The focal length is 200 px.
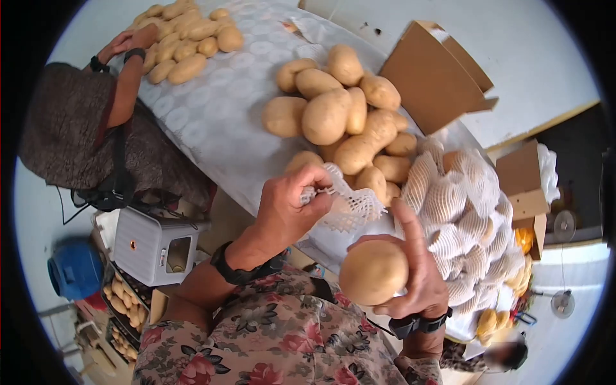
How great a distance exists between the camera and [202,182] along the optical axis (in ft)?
2.66

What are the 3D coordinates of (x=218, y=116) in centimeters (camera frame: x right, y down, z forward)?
(-23.8, -20.2, 41.4)

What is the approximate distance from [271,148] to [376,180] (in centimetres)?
24.3

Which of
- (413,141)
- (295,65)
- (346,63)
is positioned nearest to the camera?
(346,63)

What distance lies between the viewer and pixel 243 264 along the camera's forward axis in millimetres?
218

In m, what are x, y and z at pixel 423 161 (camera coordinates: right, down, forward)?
(0.247, -0.083, 0.395)

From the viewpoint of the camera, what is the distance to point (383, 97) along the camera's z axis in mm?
366

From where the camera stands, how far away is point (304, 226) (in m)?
0.22

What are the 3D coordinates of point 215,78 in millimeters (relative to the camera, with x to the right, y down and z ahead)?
(-281, -338, 428)

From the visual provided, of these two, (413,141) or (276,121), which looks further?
(413,141)

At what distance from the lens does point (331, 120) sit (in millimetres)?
328

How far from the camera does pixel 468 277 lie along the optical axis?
40.5 centimetres

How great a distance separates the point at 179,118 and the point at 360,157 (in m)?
0.46

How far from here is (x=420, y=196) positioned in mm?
374

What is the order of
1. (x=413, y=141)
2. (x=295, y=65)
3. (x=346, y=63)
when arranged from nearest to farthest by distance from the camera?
(x=346, y=63) < (x=295, y=65) < (x=413, y=141)

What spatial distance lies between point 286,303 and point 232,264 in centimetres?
9.5

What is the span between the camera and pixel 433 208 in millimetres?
364

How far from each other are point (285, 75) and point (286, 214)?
0.37 meters

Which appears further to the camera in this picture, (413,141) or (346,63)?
(413,141)

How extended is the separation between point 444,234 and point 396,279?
0.883 ft

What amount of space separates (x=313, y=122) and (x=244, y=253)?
0.24 meters

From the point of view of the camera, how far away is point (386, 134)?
15.96 inches

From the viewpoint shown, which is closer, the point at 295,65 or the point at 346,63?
the point at 346,63
